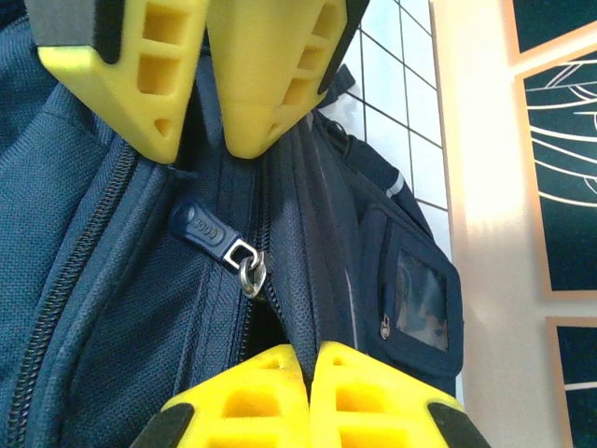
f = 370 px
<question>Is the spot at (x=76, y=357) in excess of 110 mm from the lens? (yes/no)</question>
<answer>no</answer>
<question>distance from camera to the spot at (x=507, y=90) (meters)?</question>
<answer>Roughly 0.546 m.</answer>
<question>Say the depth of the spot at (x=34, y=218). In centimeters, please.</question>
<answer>Maybe 9.7 cm.</answer>
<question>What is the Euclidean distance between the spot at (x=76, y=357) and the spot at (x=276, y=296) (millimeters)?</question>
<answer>It comes to 48 mm.</answer>
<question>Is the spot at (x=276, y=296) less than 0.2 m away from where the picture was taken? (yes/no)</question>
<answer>yes</answer>
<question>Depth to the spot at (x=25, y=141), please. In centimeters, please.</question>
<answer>It's about 10.4 cm away.</answer>
